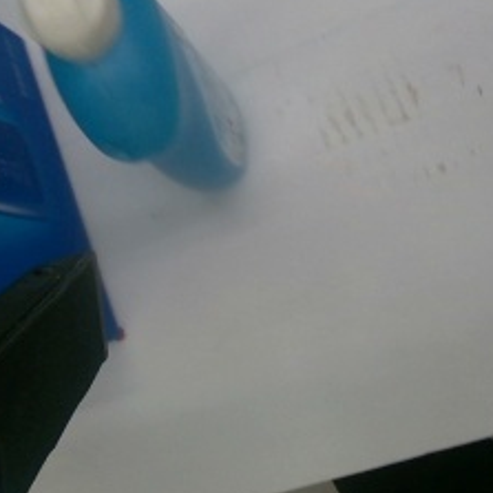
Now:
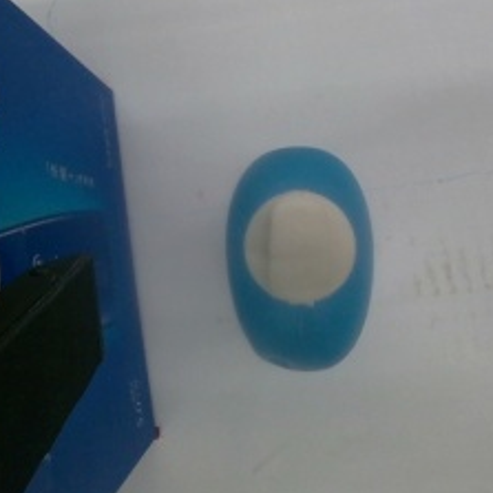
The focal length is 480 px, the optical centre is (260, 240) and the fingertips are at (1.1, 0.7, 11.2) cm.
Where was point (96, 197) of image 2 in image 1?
[6, 113]
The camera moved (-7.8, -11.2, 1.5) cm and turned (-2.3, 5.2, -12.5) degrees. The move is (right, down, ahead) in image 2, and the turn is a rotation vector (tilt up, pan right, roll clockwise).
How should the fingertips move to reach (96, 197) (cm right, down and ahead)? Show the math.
In image 1: (6, 113)
Lens distortion: small
Corrected for the turn = (6, 113) rotated by (2.3, -5.2, 12.5) degrees = (-18, 24)
Disparity in y = 24 − 197 = -173 px
Pixels from centre = 24 − 240 = -216 px
Depth = (focal length × move down − pixels from centre × move ahead) ÷ disparity = (480 × (-11.2) − (-216) × 1.5) ÷ (-173) = (-5376 − (-324)) ÷ (-173) = -5052 ÷ (-173) = 29.2 cm
Right of the camera = (x − centre x) × depth ÷ focal length = (96 − 260) × 29.2 ÷ 480 = -10.0 cm
Down from the camera = (y − centre y) × depth ÷ focal length = (197 − 240) × 29.2 ÷ 480 = -2.6 cm
Offset = (right, down, depth) − fingertips = (-10.0, -2.6, 29.2) − (1.1, 0.7, 11.2) = (-11.1, -3.3, 18.0) cm
Would closing now pinch that exact spot? no
